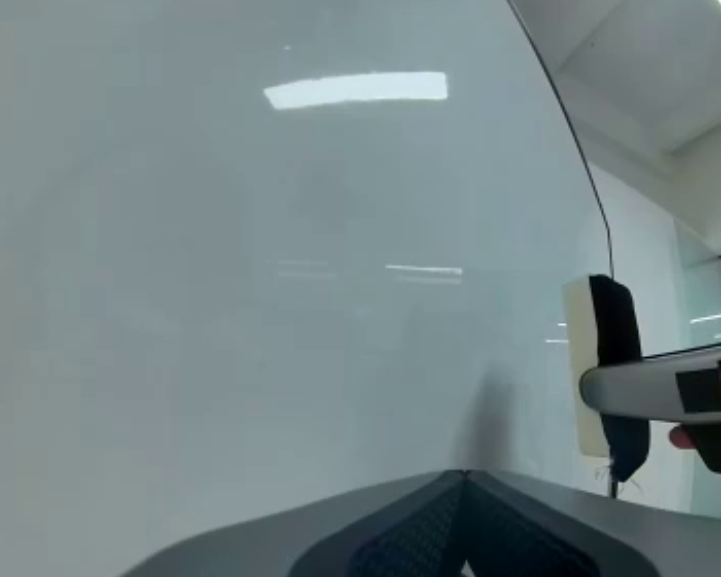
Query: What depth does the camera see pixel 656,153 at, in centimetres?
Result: Looks like 191.5 cm.
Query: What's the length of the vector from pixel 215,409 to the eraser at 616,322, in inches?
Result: 7.4 in or so.
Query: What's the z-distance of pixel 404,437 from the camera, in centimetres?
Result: It's 12.7 cm away.
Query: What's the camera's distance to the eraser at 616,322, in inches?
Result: Roughly 5.1 in.
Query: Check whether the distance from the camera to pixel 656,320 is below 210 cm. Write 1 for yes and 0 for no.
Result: 1
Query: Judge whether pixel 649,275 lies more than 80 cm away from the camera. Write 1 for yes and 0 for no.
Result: 1
